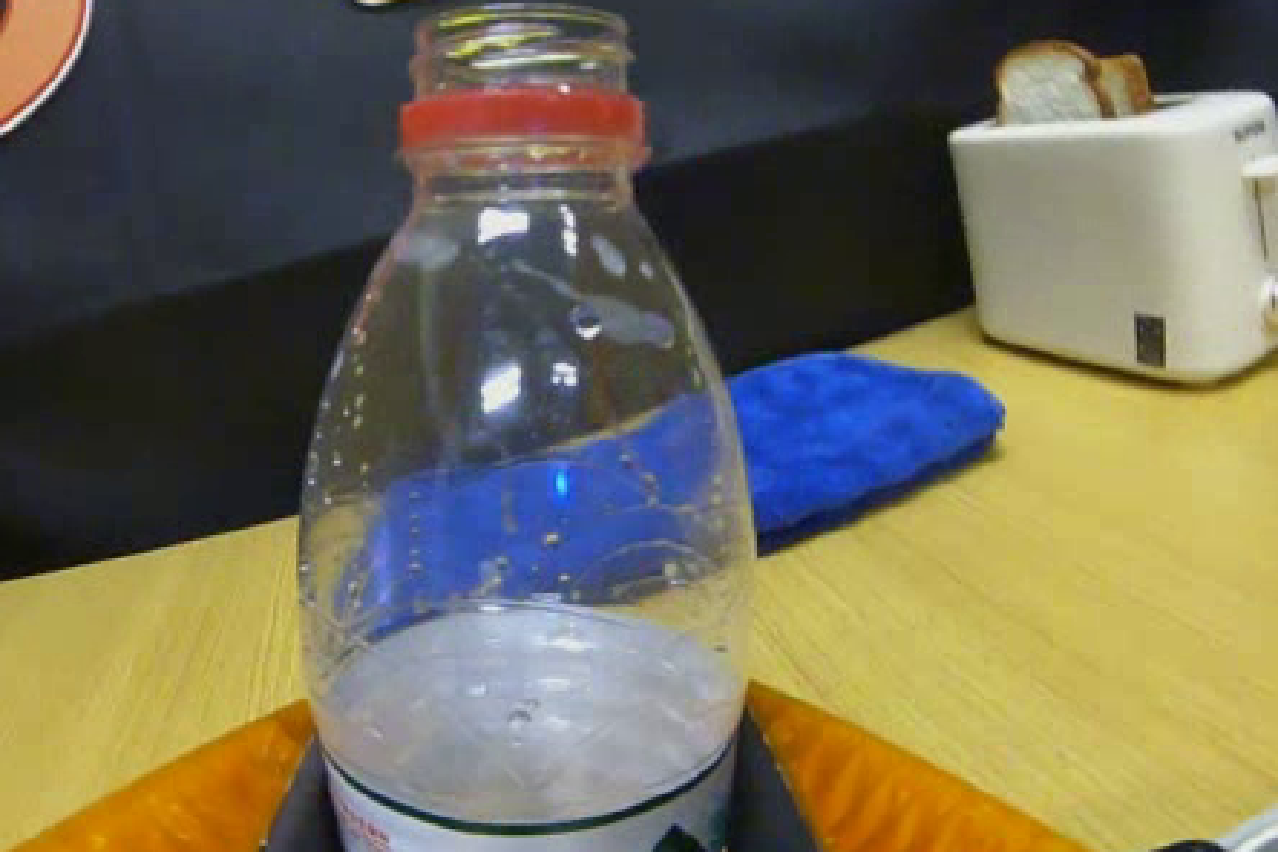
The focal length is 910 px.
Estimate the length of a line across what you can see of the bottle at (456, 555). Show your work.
Physical size ~ 5.3 cm
Edge pixels: (297, 544), (745, 576)
Apparent size = sqrt((745 - 297)**2 + (576 - 544)**2) = 449 px
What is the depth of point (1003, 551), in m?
0.32
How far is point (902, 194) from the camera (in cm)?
58.5
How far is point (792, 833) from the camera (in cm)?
9.1
